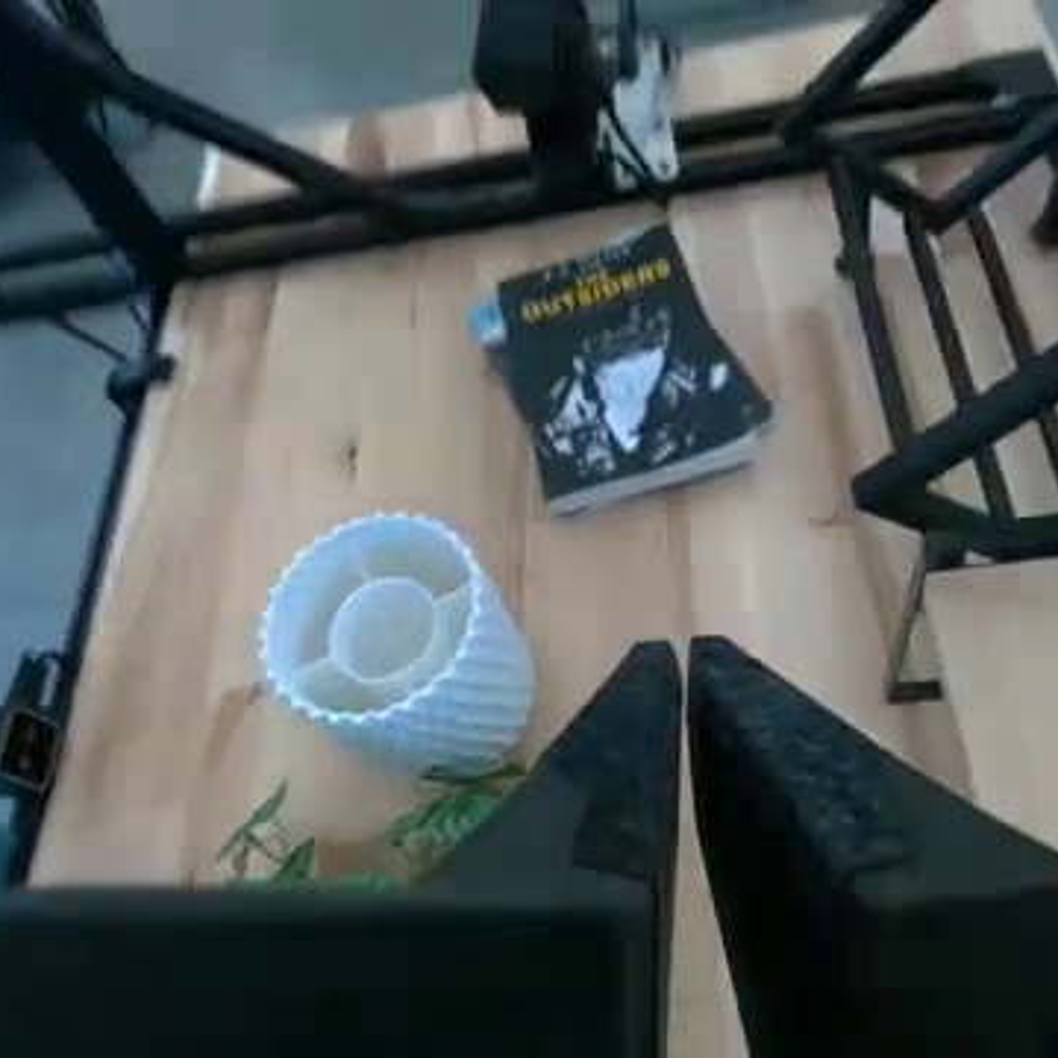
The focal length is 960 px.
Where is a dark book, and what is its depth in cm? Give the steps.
Location: (645, 409)
Edge pixels: (521, 416), (715, 332)
Span in pixels = sqrt((715 - 521)**2 + (416 - 332)**2) = 211 px
Real span ~ 14.7 cm
Depth = focal length * real span / span in pixels = 960 * 14.7 / 211 = 66.9 cm
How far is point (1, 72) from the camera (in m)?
0.656
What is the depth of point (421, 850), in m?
0.536
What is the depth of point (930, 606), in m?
0.405
